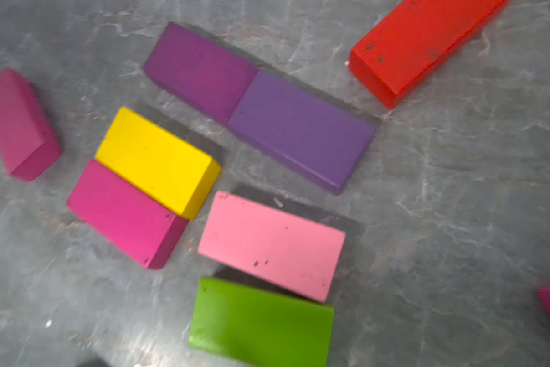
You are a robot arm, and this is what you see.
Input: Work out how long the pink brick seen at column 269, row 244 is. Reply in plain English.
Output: The longest measurement of the pink brick seen at column 269, row 244 is around 6.0 centimetres.
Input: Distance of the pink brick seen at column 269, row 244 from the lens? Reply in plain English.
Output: The pink brick seen at column 269, row 244 lies at roughly 13.4 centimetres from the camera.
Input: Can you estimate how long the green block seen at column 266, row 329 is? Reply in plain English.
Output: Measured along its longest side, the green block seen at column 266, row 329 is about 6.0 centimetres.
